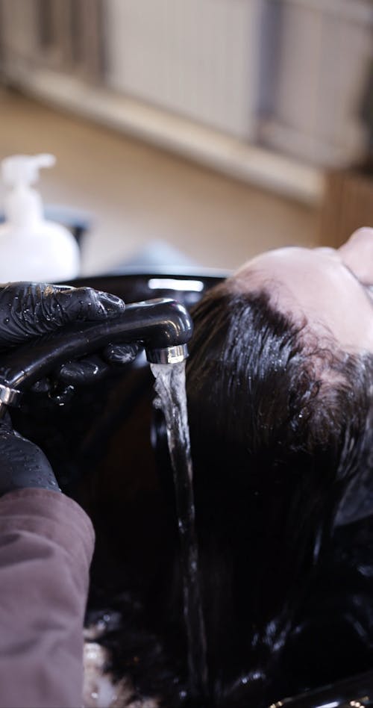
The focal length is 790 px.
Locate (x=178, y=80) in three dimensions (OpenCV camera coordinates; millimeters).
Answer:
(-34, -1177, 3396)

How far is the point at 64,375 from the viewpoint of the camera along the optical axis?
59 centimetres

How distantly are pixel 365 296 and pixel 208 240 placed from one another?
2.07 metres

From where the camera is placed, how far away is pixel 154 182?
328 cm

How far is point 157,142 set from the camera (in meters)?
3.64

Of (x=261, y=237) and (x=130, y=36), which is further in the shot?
(x=130, y=36)

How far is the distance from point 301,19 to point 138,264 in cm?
169

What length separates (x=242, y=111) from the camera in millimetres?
3145

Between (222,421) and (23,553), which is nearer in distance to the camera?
(23,553)

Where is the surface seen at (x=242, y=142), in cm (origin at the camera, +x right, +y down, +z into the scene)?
(23, -87, 325)

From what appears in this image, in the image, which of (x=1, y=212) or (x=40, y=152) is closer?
(x=1, y=212)

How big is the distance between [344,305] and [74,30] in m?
3.81

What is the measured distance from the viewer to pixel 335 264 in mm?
735

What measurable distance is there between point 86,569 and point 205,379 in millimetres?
261

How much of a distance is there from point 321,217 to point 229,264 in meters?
0.59

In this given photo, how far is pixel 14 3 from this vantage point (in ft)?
14.1

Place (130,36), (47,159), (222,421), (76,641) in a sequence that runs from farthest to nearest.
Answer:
1. (130,36)
2. (47,159)
3. (222,421)
4. (76,641)

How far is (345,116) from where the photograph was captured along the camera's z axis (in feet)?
9.02

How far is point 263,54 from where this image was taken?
2.94 m

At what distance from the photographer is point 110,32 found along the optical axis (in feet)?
12.3

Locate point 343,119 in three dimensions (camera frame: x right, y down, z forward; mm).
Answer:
(550, -819, 2764)

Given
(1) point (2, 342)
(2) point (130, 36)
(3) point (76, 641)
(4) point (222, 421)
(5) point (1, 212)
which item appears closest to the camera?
(3) point (76, 641)

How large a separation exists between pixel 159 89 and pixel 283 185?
88 cm
